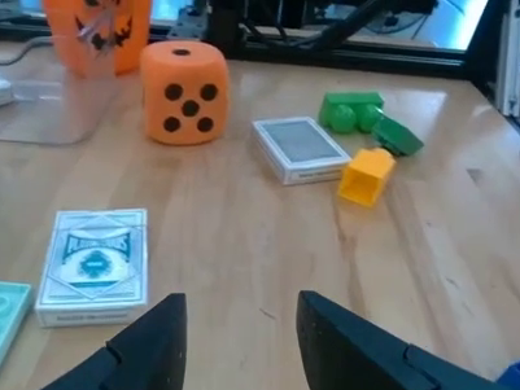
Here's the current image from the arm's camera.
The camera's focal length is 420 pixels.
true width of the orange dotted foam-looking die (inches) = 3.2
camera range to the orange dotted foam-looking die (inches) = 15.2
